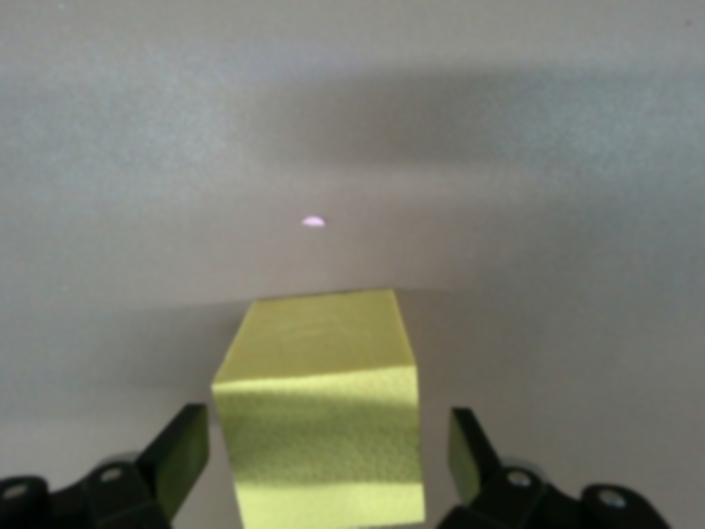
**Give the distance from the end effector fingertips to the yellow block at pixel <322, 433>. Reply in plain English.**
Measured at the fingertips, my distance to the yellow block at pixel <322, 433> is 3.8 cm.

